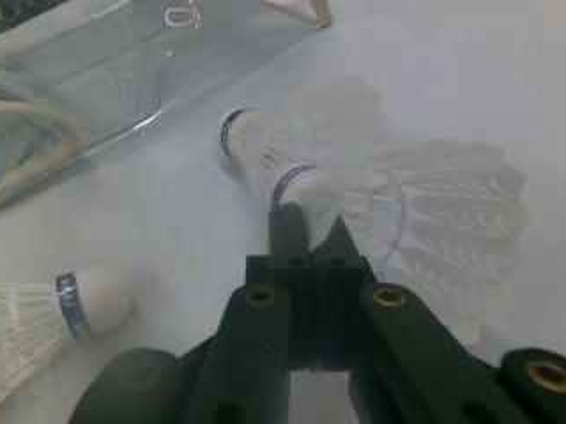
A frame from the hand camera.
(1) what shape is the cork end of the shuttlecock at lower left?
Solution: rounded, like a dome
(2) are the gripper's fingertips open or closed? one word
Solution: closed
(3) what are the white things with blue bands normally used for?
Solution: playing badminton
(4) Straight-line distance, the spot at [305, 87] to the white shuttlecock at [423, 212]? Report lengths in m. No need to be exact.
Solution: 0.12 meters
